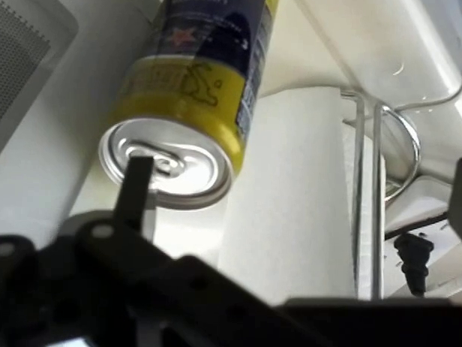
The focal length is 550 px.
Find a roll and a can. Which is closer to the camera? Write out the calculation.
Roll: at (292, 201), depth ≈ 29.4 cm
Can: at (207, 25), depth ≈ 22.6 cm
Depths: 22.6 < 29.4
Closer: can
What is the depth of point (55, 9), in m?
0.255
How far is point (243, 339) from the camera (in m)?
0.079
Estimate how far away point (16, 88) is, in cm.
23.4
